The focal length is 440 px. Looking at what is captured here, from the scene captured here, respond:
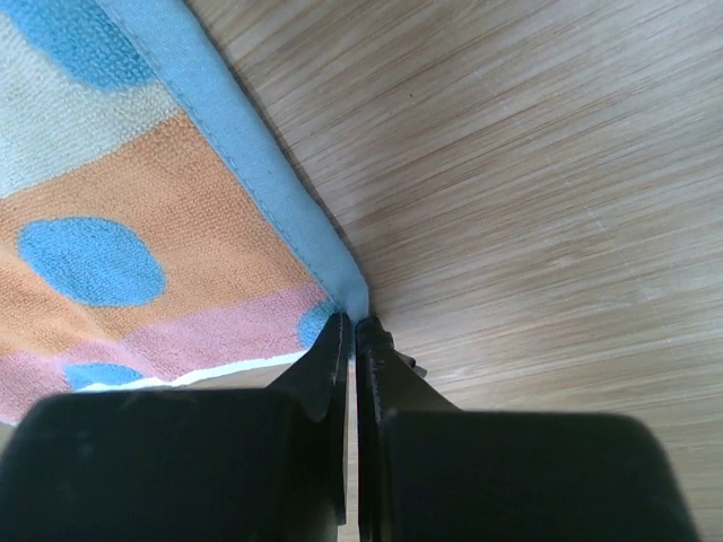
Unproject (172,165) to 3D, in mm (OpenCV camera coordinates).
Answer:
(-51, -28, 116)

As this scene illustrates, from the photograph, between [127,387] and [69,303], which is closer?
[69,303]

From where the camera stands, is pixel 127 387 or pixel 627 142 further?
pixel 127 387

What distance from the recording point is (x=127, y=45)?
9.6cm

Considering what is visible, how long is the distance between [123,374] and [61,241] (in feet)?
0.260

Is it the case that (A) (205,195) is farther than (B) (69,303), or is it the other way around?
(B) (69,303)

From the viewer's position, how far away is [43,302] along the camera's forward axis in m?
0.164

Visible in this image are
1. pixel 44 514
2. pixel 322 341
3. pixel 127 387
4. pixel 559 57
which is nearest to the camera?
pixel 44 514

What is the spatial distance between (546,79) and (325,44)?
4.7 centimetres

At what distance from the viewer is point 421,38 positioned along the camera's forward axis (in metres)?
0.090

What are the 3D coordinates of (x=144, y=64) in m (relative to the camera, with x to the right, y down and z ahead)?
(-0.049, -0.046, 0.099)

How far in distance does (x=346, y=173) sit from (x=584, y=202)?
60 millimetres

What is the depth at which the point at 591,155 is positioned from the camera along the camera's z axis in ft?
0.330

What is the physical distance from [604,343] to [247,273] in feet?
0.380

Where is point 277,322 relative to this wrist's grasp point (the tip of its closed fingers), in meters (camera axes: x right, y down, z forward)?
(-0.028, 0.000, 0.008)

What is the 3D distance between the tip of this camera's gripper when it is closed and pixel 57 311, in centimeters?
11.5

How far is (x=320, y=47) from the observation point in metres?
0.095

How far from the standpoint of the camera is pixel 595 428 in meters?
0.032

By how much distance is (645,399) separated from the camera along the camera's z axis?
0.154 meters

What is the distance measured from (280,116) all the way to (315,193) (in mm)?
22

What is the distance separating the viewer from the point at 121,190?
124 millimetres

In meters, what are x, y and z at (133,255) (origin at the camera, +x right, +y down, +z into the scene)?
(-0.074, -0.005, 0.143)

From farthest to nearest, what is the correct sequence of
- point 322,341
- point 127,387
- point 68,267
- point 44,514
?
point 127,387 > point 68,267 > point 322,341 > point 44,514

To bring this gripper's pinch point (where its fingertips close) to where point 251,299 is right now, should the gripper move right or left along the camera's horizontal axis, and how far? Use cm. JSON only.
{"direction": "left", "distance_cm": 3.5}

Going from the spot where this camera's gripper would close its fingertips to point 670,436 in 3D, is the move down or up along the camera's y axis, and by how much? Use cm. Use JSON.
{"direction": "down", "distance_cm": 4.5}

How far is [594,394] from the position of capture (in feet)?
0.516

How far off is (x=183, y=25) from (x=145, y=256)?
7.5cm
